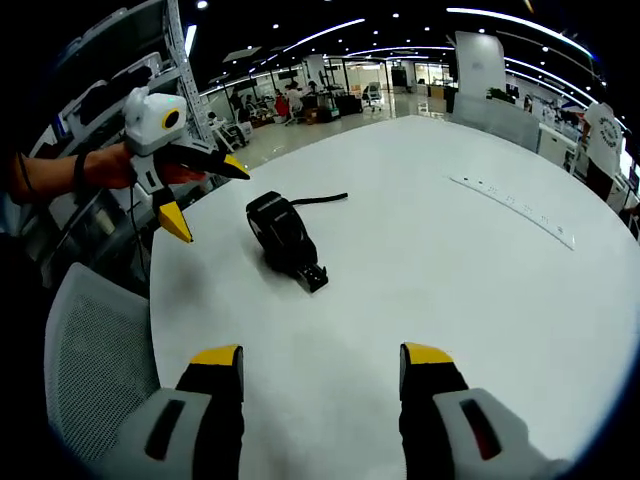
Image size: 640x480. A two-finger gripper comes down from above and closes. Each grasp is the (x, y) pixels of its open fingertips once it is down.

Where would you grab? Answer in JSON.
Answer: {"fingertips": [[261, 248], [307, 217]]}

